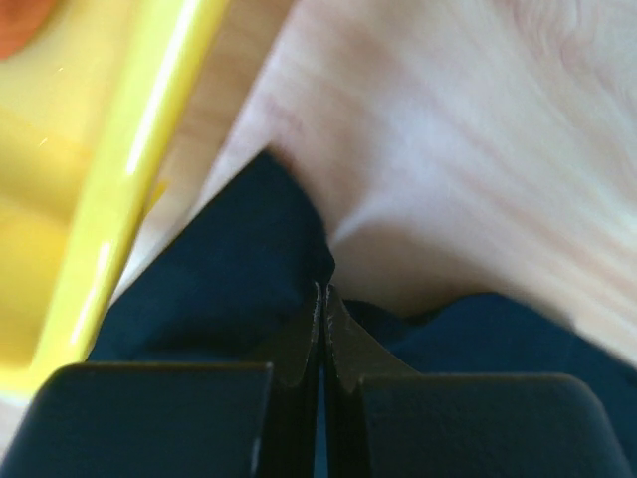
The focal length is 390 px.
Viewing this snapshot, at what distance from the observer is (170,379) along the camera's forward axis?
32 mm

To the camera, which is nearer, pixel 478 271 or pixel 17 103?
pixel 17 103

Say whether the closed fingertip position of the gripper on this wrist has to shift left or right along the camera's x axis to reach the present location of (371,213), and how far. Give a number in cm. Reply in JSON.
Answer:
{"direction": "right", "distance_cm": 2.0}

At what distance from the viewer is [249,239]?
0.518 feet

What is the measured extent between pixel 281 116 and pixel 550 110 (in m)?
0.093

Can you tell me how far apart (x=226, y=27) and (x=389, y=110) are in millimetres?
58

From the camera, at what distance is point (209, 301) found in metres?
0.170

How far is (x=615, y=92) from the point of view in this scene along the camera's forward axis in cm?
12.8

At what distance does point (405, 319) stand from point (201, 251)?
0.099 m

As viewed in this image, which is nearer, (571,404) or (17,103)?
(571,404)

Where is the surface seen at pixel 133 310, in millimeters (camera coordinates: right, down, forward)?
(-86, 31, 173)

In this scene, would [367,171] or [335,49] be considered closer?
[335,49]

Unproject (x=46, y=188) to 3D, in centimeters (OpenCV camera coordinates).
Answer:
(-10.7, -2.0, 14.7)

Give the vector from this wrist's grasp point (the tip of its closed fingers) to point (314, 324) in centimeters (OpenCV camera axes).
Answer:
(-0.2, 0.1, -4.6)

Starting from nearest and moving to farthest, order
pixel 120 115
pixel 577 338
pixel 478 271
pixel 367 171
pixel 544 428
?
pixel 544 428
pixel 120 115
pixel 367 171
pixel 478 271
pixel 577 338

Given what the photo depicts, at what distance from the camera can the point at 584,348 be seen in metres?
0.194

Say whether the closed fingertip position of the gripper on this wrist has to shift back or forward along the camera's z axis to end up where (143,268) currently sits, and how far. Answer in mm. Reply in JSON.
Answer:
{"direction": "forward", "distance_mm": 22}

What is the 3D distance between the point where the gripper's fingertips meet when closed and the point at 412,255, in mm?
44

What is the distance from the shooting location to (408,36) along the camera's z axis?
120 millimetres

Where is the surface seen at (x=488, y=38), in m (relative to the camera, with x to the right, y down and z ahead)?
(0.051, -0.063, 0.120)

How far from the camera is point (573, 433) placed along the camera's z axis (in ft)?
0.098

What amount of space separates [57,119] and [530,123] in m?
0.165

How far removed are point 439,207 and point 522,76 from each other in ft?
0.173

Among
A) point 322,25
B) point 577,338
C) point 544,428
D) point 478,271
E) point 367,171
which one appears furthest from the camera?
point 577,338

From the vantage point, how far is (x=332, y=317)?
0.351 ft

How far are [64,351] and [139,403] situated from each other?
10.0 cm

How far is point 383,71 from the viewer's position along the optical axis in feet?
0.412
